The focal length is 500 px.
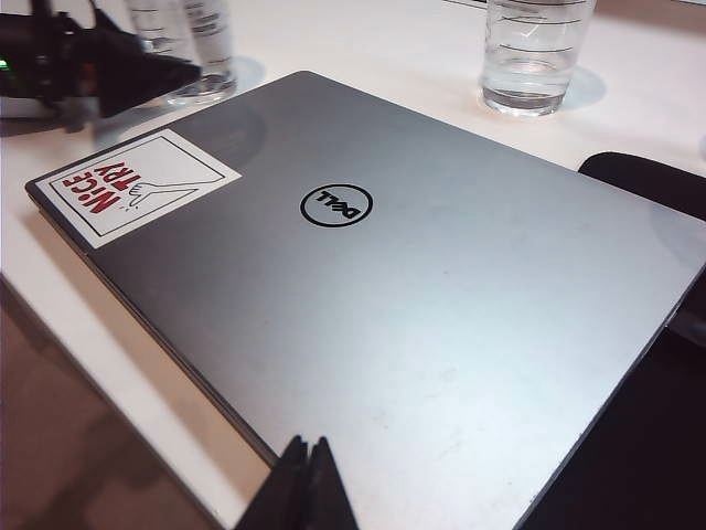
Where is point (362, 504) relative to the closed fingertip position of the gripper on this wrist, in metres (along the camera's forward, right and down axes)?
(0.064, 0.010, 0.039)

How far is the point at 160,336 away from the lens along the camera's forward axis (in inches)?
8.54

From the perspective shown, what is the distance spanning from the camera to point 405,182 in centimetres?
28.9

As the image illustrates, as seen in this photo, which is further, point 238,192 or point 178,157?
point 178,157

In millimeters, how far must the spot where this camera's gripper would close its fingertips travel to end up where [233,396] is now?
104

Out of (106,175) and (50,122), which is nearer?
(106,175)

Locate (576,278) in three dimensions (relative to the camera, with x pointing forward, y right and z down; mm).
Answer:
(228, 98, 7)

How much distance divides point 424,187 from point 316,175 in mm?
65

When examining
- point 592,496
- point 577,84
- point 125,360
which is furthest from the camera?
point 577,84

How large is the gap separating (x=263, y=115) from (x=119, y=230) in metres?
0.140

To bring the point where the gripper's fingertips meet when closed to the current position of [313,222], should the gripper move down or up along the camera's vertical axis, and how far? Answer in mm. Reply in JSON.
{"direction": "up", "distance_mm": 59}

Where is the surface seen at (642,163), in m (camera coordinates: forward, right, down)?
(0.329, 0.185, -0.065)

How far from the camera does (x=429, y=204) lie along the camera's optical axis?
27.2 centimetres

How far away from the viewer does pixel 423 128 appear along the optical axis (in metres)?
0.335

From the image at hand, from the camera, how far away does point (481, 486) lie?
162mm

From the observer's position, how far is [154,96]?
393 mm

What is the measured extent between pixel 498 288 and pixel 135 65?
12.46 inches

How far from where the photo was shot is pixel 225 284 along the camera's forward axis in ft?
0.767

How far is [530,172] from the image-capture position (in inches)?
11.44

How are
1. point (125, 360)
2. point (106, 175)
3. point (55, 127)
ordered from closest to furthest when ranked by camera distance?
point (125, 360)
point (106, 175)
point (55, 127)

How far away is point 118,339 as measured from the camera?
23.9 cm

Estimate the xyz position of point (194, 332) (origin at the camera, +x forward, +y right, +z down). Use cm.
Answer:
(21.4, -7.0, 3.0)

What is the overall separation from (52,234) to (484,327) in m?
0.255

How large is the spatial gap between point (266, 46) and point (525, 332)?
43.3 cm

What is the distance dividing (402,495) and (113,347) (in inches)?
6.03

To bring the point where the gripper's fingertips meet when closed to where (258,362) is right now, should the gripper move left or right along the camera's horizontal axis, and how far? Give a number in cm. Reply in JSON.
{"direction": "left", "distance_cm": 3.1}

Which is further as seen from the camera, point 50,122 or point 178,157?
point 50,122
